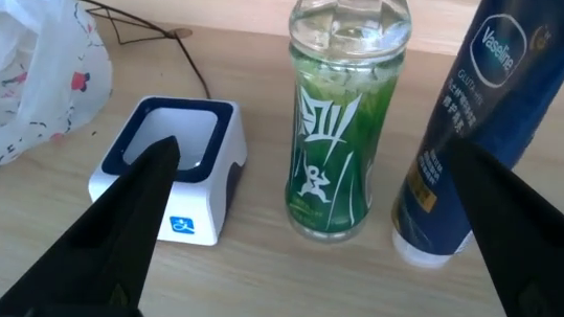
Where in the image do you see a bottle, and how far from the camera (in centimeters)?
(x=337, y=128), 20.0 cm
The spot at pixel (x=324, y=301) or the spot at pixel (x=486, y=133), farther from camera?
The spot at pixel (x=324, y=301)
